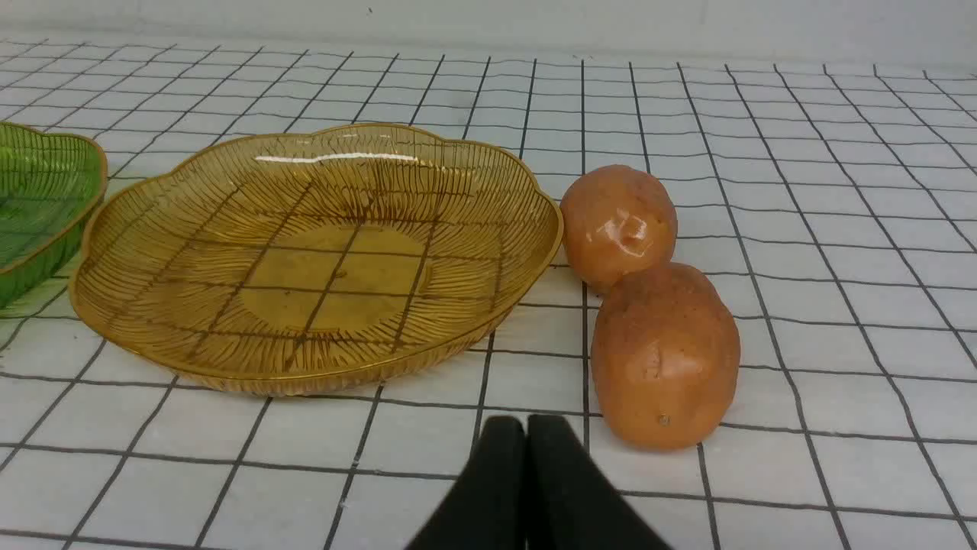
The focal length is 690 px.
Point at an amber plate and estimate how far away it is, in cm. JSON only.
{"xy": [303, 266], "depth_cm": 41.1}
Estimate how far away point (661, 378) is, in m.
0.27
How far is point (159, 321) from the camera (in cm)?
36.2
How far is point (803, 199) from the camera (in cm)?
48.4
